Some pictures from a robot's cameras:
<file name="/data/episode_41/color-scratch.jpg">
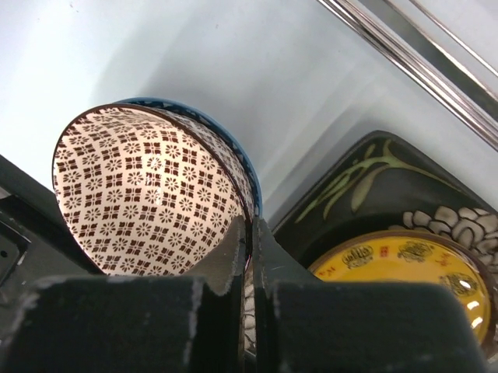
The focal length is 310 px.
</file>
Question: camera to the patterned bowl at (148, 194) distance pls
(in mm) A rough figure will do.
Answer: 191 mm.

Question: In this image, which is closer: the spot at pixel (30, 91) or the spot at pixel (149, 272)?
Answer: The spot at pixel (149, 272).

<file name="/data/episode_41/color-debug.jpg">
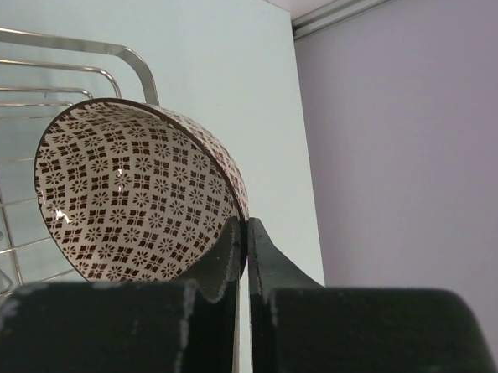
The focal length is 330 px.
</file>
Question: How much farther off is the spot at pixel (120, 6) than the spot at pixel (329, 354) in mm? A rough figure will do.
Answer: 283 mm.

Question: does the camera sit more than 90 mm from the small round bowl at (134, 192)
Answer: Yes.

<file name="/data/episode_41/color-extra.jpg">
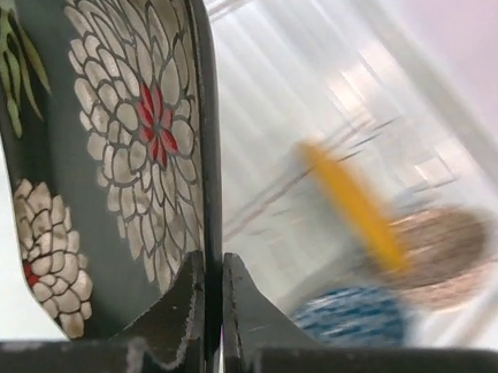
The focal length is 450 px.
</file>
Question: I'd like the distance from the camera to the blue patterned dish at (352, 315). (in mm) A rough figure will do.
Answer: 425 mm.

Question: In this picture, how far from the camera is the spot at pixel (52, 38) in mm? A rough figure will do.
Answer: 189 mm.

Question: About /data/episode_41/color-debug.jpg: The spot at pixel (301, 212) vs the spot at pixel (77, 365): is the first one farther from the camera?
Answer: Yes.

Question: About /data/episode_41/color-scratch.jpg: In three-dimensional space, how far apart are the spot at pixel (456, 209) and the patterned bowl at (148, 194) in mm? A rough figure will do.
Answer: 201 mm.

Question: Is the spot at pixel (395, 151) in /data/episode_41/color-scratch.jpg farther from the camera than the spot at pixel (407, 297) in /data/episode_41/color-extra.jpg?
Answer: No.

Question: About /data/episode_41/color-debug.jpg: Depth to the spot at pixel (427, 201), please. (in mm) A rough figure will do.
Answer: 540 mm.

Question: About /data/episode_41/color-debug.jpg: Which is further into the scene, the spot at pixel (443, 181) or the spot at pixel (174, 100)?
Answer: The spot at pixel (443, 181).

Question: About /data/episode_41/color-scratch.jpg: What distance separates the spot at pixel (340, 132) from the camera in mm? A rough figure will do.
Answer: 207 mm.

